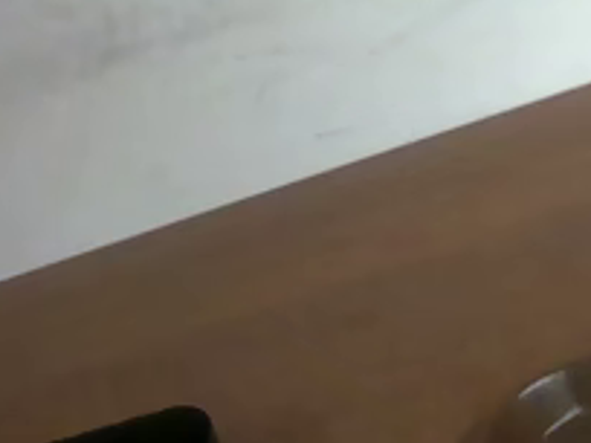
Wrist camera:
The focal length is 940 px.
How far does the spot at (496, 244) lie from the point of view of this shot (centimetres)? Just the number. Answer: 47.5
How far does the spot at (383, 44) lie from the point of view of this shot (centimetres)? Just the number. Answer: 59.3
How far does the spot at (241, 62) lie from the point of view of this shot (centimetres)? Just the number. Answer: 60.0
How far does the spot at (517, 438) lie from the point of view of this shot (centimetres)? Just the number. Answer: 34.8
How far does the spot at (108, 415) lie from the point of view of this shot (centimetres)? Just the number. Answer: 47.5
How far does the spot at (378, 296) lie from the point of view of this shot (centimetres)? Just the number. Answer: 47.7
